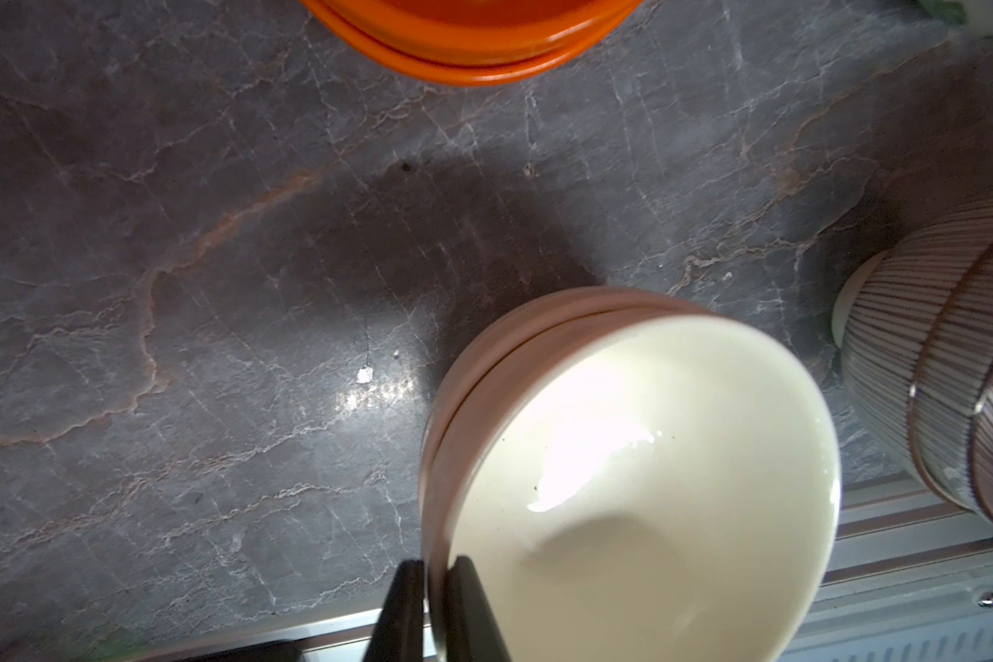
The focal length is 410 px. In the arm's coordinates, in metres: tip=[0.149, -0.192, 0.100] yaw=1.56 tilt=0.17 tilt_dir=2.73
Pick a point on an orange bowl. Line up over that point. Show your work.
Orange bowl: pixel (511, 26)
Spot straight below the gripper: (436, 576)
Error right in the image ≈ 0.016 m
Error up in the image ≈ 0.107 m
Image right, in the arm's axes = (cos(yaw), sin(yaw)) = (cos(1.56), sin(1.56)) = (0.011, 1.000)
Image up, in the arm's axes = (-sin(yaw), cos(yaw)) = (-1.000, 0.011)
Move = error right × image right + error up × image up = 0.016 × (0.011, 1.000) + 0.107 × (-1.000, 0.011) = (-0.107, 0.017) m
Target = tip + move = (0.149, -0.192) + (-0.107, 0.017) = (0.042, -0.175) m
Distance to move = √((-0.107)² + 0.017²) = 0.108 m
Lined up to begin with (within 0.02 m)? 0.108 ≥ 0.02, so no
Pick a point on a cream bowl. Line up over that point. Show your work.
Cream bowl: pixel (633, 478)
Spot straight below the gripper: (436, 576)
Error right in the image ≈ 0.073 m
Error up in the image ≈ -0.011 m, after correcting for the viewing angle (in raw pixels, the point is above the landing spot)
Image right, in the arm's axes = (cos(yaw), sin(yaw)) = (cos(1.56), sin(1.56)) = (0.011, 1.000)
Image up, in the arm's axes = (-sin(yaw), cos(yaw)) = (-1.000, 0.011)
Move = error right × image right + error up × image up = 0.073 × (0.011, 1.000) + (-0.011) × (-1.000, 0.011) = (0.012, 0.073) m
Target = tip + move = (0.149, -0.192) + (0.012, 0.073) = (0.161, -0.119) m
Distance to move = √(0.012² + 0.073²) = 0.074 m
Lined up to begin with (within 0.02 m)? 0.074 ≥ 0.02, so no
